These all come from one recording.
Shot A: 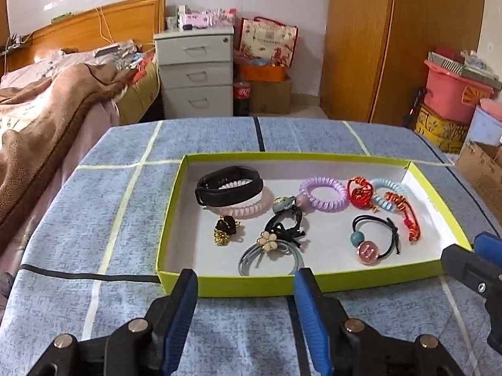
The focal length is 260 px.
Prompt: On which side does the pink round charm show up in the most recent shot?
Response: right

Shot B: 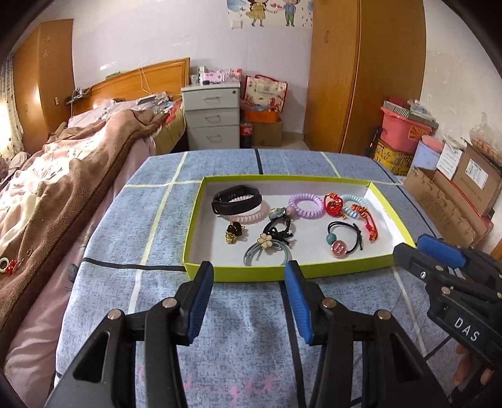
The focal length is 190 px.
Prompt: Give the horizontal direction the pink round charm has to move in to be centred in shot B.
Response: left

